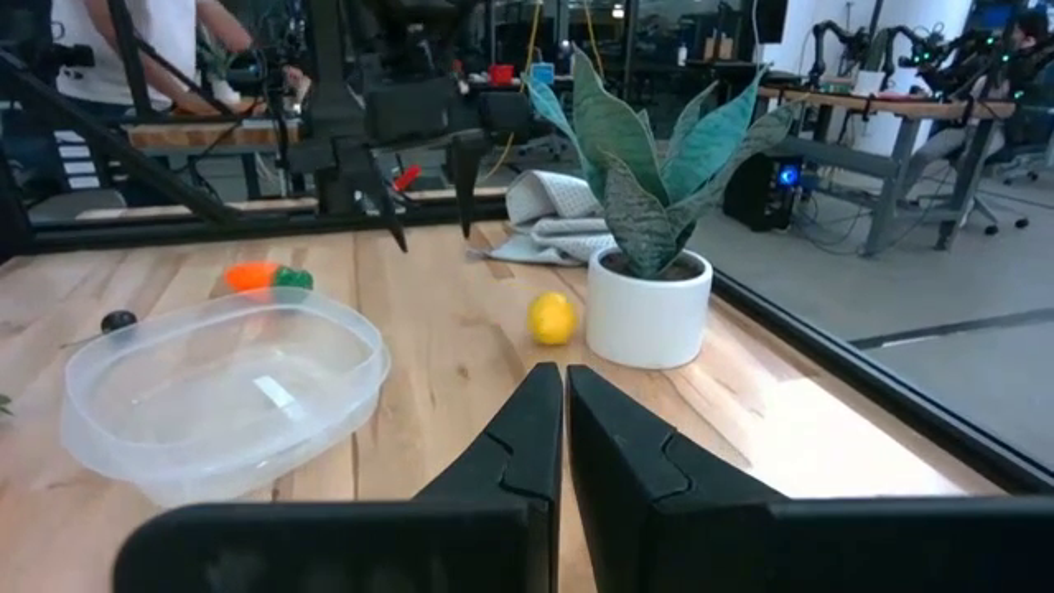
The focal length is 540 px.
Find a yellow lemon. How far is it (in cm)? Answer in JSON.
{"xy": [550, 318], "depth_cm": 44.0}
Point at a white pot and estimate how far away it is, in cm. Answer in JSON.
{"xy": [646, 313], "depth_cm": 40.8}
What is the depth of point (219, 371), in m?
0.40
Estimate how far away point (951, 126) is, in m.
2.90
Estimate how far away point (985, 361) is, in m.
1.91
